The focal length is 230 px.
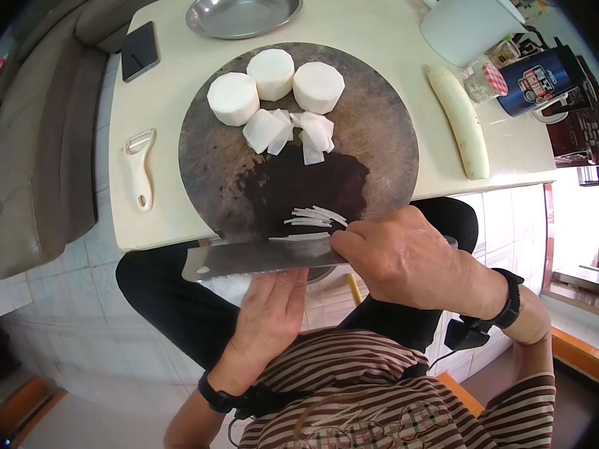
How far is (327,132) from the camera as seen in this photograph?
0.253 m

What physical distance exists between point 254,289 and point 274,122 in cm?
18.6

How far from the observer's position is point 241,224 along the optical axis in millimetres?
258

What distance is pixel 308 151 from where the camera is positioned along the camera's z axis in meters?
0.262

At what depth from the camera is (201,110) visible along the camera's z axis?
25.0 centimetres

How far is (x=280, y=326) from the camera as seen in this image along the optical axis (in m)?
0.214

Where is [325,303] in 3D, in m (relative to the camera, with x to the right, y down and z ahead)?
(0.096, 0.285, 0.794)

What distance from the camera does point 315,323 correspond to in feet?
2.607

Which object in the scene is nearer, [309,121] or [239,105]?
[239,105]

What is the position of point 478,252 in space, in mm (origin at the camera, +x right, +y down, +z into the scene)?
(879, 123, 871)

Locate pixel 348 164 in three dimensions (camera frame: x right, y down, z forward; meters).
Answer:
(0.059, -0.073, 0.269)

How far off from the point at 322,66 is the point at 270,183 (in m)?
0.156

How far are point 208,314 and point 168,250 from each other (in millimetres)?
125

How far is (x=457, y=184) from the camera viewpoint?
333 mm

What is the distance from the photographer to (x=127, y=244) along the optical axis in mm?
282

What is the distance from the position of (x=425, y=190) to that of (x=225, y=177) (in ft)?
0.978

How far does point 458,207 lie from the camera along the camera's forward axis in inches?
12.81

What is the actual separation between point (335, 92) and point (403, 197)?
0.507 ft

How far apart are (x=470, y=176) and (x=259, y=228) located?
0.351m
